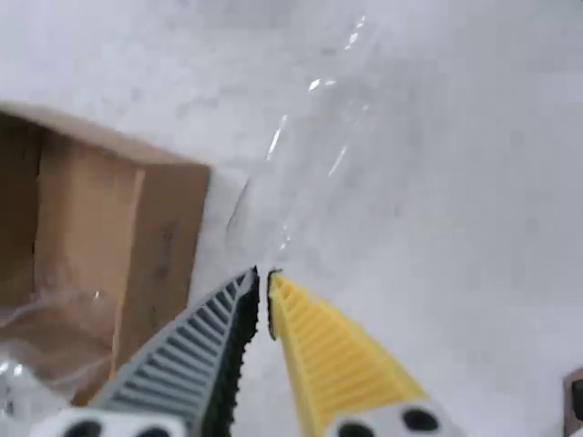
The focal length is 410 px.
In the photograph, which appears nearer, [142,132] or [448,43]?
[448,43]

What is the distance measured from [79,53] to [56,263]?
163 millimetres

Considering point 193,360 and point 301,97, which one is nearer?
point 193,360

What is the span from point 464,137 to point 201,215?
0.524 feet

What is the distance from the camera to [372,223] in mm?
225

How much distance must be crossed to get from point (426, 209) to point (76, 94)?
24.7 cm

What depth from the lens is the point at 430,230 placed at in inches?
8.55

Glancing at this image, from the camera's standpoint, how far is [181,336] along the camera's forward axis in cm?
10.3

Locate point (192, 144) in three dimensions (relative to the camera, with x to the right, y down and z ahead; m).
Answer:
(-0.057, -0.045, 0.261)

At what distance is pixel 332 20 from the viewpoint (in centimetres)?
21.8

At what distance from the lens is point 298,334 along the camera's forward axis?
11.0 cm

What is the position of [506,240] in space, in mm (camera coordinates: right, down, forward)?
(111, 13, 206)

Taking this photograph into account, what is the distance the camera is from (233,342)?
0.342 feet

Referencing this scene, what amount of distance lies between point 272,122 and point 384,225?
8.6 cm

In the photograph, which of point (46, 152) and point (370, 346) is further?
point (46, 152)

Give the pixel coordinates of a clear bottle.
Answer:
[338, 117]

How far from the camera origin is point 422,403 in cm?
8.3

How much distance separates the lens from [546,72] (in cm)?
18.7
